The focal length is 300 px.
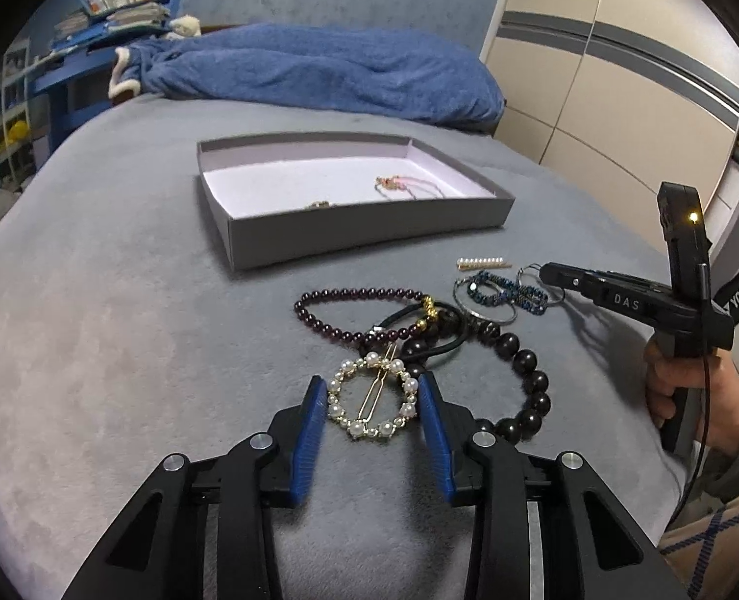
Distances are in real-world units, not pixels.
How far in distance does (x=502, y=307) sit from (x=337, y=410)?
0.466 feet

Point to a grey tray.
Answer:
(372, 236)

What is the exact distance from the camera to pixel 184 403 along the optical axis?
104 mm

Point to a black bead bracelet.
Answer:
(516, 378)

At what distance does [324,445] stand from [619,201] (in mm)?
1519

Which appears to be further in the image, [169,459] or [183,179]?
[183,179]

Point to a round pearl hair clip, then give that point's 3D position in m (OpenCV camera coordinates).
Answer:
(372,402), at (0.001, 0.045, 0.127)

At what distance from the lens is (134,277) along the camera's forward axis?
146 millimetres

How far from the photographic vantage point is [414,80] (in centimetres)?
84.2

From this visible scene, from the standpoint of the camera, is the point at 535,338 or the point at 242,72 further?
the point at 242,72

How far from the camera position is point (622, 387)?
164 mm

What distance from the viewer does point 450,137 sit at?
2.440 ft

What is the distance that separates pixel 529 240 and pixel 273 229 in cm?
28.6

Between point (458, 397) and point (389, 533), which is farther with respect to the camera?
point (458, 397)

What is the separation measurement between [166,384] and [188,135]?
0.456 metres

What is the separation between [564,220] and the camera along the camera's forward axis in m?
0.440

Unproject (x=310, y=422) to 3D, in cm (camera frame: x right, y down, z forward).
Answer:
(-1.9, 3.9, 9.1)

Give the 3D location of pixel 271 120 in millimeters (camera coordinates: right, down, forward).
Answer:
(-201, -368, 514)

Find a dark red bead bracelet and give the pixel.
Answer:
(355,312)

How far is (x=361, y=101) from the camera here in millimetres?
833

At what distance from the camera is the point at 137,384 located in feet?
0.336

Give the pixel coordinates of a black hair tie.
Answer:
[423,329]

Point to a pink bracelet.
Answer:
(404, 184)
